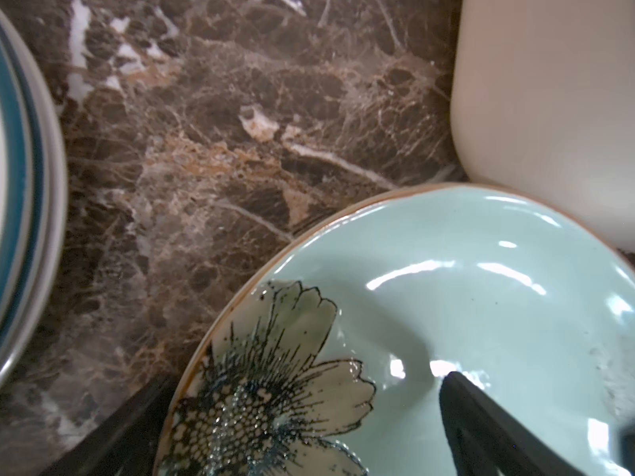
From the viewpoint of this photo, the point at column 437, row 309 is 98 millimetres away.
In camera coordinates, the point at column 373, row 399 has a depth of 95 millimetres.
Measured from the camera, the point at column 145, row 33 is 106 millimetres away.
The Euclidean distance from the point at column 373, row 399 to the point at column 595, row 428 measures 90 millimetres.
